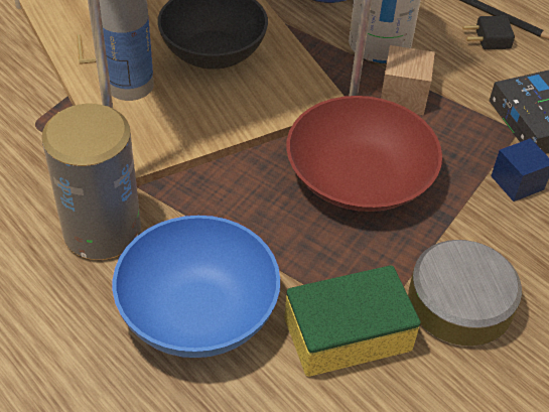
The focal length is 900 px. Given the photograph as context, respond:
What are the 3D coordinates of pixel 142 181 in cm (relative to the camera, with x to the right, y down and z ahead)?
(-11.8, -2.2, 79.9)

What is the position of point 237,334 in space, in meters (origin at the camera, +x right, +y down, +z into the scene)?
(-0.029, 0.099, 0.691)

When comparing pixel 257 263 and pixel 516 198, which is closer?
pixel 257 263

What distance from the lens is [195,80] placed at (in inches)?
34.64

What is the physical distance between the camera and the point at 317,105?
2.713ft

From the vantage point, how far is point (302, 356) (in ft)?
2.216

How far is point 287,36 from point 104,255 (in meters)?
0.328

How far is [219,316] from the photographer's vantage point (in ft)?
2.326

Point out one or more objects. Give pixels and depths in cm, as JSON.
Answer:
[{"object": "box", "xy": [543, 108], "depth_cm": 85.1}, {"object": "can", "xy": [93, 179], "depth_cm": 66.8}, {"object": "bowl", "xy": [213, 26], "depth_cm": 92.5}]

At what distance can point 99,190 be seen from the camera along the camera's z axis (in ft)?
2.225

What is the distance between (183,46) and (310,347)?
0.383 meters

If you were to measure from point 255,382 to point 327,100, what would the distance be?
286mm

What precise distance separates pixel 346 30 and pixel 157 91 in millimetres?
223

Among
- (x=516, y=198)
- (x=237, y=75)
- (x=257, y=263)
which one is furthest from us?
(x=237, y=75)

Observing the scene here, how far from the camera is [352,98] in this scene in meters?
0.835

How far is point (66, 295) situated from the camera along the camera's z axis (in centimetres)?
72.1

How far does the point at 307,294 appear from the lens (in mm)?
682
